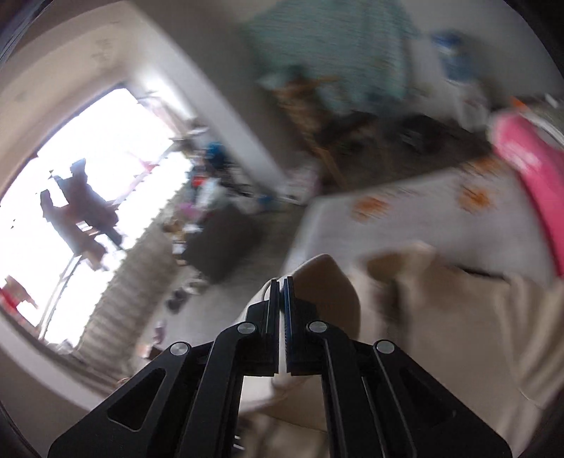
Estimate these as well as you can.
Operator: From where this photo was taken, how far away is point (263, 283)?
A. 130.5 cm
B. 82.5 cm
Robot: A
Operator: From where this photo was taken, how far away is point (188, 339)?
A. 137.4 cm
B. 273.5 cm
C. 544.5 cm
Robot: A
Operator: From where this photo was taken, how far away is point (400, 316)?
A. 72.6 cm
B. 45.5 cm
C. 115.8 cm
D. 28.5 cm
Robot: D
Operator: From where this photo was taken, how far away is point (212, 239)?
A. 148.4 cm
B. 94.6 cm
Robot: A
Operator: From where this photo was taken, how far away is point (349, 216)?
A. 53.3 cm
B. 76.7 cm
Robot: A
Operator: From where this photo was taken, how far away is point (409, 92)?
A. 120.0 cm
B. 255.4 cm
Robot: A
